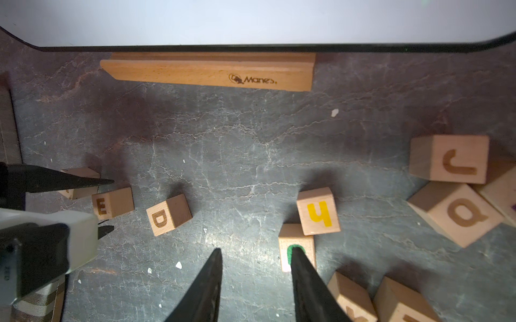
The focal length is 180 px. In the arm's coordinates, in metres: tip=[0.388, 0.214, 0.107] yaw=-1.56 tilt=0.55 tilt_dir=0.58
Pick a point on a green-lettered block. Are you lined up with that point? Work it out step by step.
Green-lettered block: at (293, 235)
Where the gripper would land: (285, 210)
Error right in the picture ~ 0.012 m
Error up in the picture ~ -0.012 m
Picture right, in the arm's axes = (cos(yaw), sin(yaw)) = (cos(-1.56), sin(-1.56)) = (0.011, -1.000)
Picture up, in the arm's axes = (-sin(yaw), cos(yaw)) = (1.000, 0.011)
Move = error right * picture right + error up * picture up = 0.012 * (0.011, -1.000) + (-0.012) * (1.000, 0.011) = (-0.012, -0.012) m
New position = tip + move = (0.388, 0.214) + (-0.012, -0.012) = (0.376, 0.202) m
Distance to move = sqrt((-0.012)**2 + (-0.012)**2) = 0.017 m
Lined up (within 0.02 m)? 0.017 < 0.02, so yes
